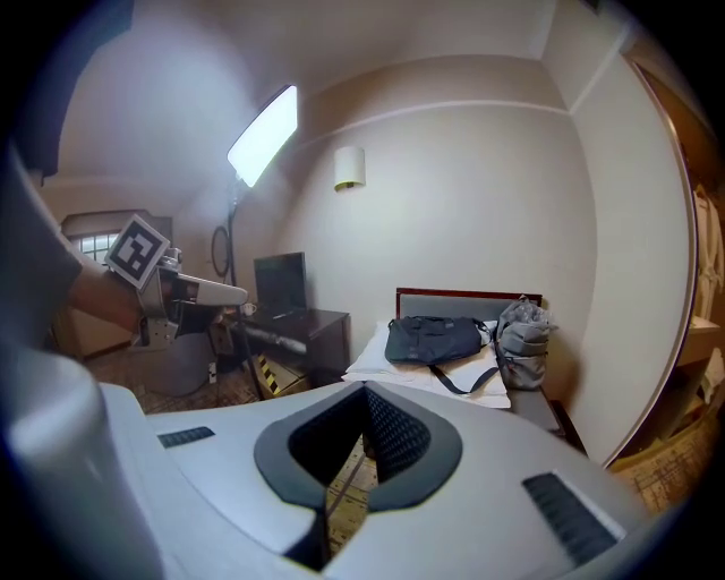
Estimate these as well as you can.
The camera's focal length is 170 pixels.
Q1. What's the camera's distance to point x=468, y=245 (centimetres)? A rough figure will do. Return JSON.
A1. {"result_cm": 88}

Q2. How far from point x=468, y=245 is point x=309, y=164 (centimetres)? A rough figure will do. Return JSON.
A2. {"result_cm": 141}

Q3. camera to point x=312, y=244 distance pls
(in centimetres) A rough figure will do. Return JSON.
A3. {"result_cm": 138}

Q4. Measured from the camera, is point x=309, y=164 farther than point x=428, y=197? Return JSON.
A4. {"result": true}

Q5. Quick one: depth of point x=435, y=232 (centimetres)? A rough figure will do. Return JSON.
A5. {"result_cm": 94}

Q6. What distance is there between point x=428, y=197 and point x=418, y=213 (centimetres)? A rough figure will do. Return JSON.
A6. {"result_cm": 12}

